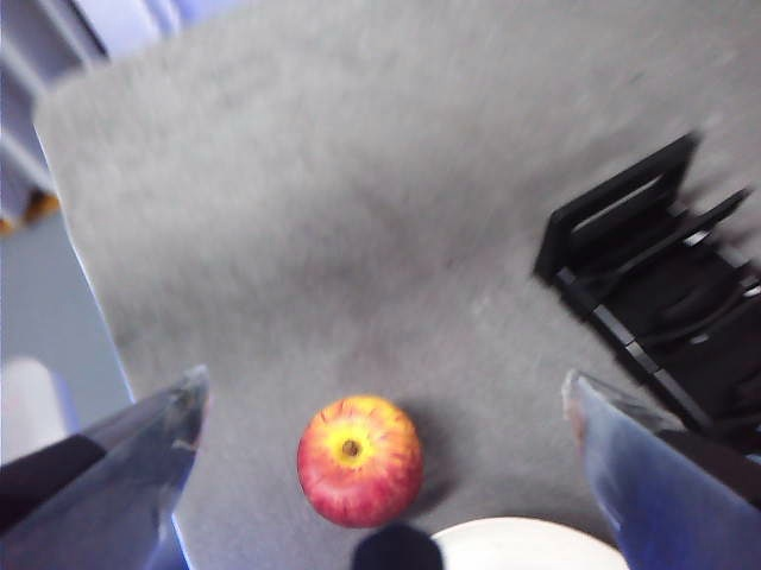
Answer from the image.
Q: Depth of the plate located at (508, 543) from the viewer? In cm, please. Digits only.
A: 29.6
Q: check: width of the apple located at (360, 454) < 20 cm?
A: yes
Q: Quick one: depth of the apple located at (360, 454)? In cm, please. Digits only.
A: 28.3
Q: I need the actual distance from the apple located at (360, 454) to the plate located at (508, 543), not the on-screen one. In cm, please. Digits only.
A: 9.7
